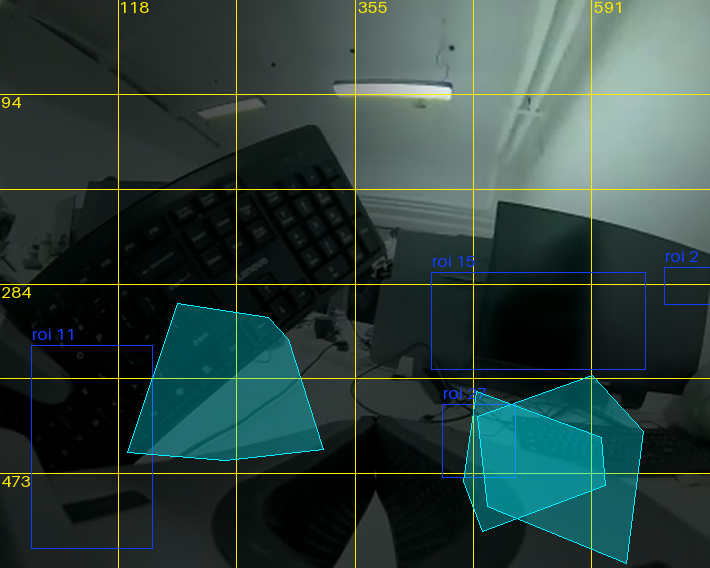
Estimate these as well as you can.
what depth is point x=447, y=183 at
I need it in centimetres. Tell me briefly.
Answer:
Approximately 316.4 cm.
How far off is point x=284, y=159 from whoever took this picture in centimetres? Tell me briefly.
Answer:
Depth: 20.1 cm.
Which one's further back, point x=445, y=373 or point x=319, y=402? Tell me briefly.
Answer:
Point x=445, y=373 is deeper.
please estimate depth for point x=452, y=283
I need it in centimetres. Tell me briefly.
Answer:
The depth is 79.4 cm.
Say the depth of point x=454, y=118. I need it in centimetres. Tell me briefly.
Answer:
Somewhere near 296.9 cm.
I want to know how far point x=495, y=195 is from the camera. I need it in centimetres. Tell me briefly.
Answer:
299.2 cm, roughly.
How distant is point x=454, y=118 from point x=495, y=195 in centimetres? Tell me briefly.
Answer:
About 118.2 cm.
